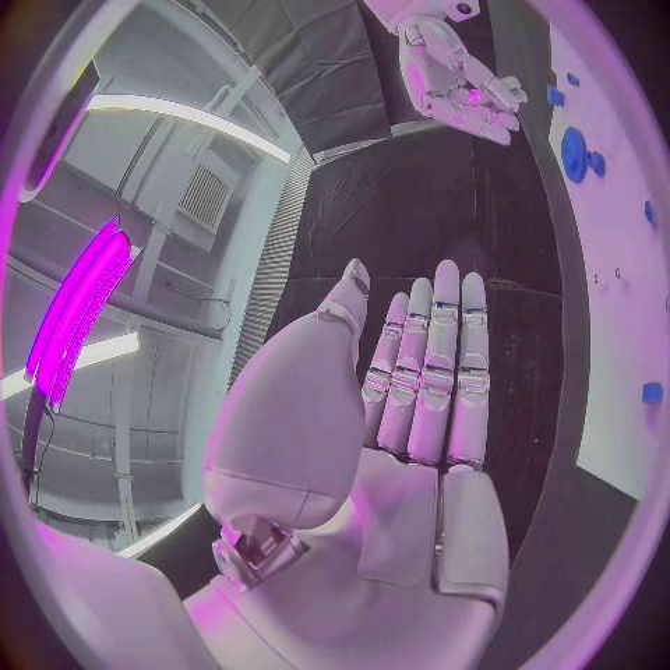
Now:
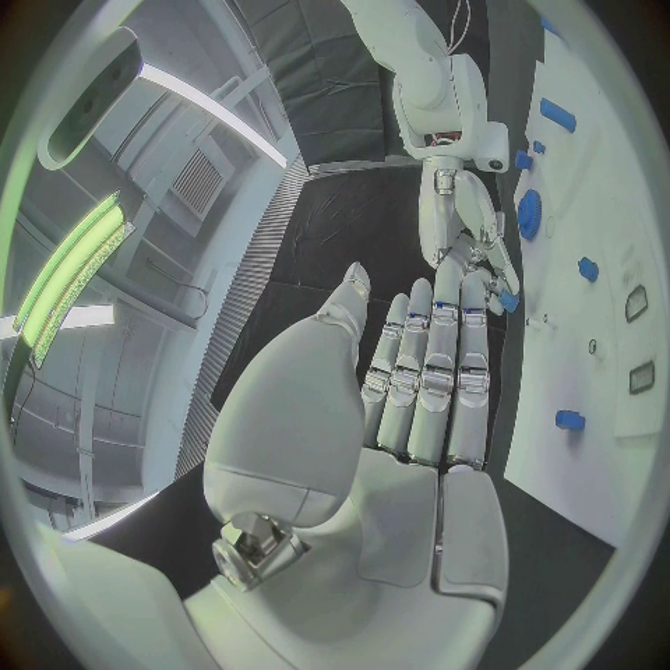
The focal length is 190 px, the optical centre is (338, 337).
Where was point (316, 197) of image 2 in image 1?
[325, 184]
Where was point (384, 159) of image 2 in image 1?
[391, 132]
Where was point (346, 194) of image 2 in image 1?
[357, 175]
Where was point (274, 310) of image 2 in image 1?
[297, 307]
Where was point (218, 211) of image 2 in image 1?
[229, 221]
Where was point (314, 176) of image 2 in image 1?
[320, 163]
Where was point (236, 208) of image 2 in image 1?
[247, 214]
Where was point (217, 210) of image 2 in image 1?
[228, 220]
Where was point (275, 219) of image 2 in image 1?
[287, 216]
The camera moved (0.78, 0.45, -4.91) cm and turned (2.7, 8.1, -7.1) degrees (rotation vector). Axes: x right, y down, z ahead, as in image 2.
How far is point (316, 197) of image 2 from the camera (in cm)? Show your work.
Match in image 1: (325, 184)
Lens distortion: too large to triangulate
Depth by eye: about 122.4 cm
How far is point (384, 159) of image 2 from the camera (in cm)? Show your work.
Match in image 1: (391, 132)
Lens distortion: too large to triangulate
Depth by eye: about 104.8 cm
